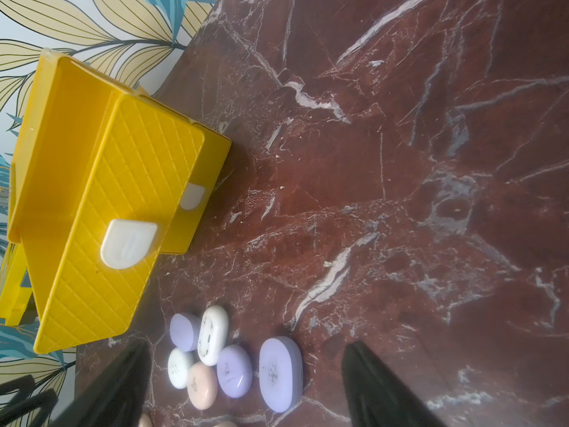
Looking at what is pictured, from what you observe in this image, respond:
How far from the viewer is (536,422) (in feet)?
0.629

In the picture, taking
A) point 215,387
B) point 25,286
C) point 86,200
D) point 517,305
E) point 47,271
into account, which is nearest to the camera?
point 86,200

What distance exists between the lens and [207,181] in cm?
38.3

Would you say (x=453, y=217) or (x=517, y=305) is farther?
(x=453, y=217)

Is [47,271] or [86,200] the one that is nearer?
[86,200]

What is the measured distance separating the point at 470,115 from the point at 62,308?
33.6 cm

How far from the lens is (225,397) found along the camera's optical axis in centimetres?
33.2

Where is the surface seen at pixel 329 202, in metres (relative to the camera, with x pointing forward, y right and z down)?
(0.290, 0.044, -0.012)

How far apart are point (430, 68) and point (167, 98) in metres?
0.502

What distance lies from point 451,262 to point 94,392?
0.236 m

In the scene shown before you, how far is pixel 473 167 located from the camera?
0.742 ft

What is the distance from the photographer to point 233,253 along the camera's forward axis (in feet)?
1.178

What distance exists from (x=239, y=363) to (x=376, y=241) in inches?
7.63

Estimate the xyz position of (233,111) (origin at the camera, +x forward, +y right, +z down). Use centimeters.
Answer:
(40.5, -8.3, -14.9)

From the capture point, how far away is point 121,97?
5.55 inches

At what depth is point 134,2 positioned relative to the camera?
46.1 cm

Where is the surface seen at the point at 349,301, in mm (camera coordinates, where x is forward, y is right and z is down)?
(264, 57, 75)

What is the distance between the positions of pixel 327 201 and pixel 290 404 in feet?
0.601

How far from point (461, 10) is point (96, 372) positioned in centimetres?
81.9

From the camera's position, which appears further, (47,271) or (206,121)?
(206,121)

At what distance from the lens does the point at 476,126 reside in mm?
229

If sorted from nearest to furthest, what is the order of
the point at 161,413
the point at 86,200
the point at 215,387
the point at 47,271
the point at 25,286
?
1. the point at 86,200
2. the point at 47,271
3. the point at 215,387
4. the point at 161,413
5. the point at 25,286

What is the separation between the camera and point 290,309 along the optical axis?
11.74 inches
